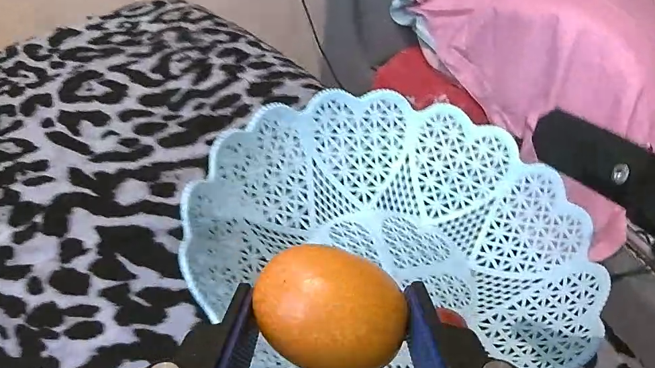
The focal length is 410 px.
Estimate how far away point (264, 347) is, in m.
0.147
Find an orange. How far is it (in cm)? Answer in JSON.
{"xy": [330, 309], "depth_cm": 9.8}
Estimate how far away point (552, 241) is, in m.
0.226
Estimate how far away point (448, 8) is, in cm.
110.2
